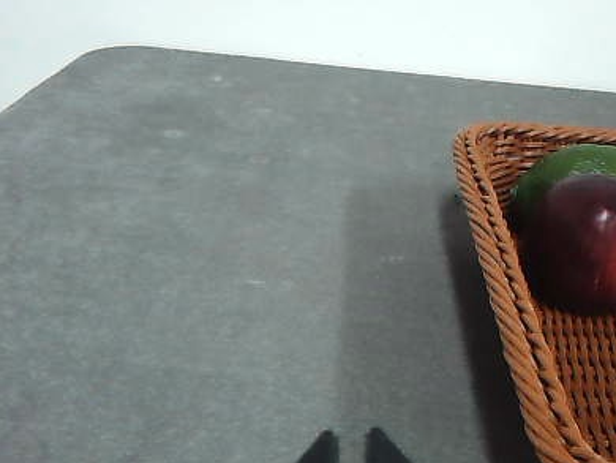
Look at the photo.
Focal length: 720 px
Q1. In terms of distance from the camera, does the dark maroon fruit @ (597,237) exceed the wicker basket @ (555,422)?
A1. Yep.

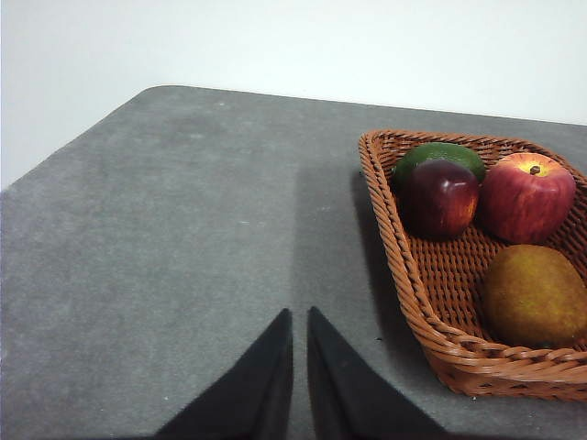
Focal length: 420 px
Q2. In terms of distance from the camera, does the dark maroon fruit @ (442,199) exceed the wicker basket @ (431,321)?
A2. Yep.

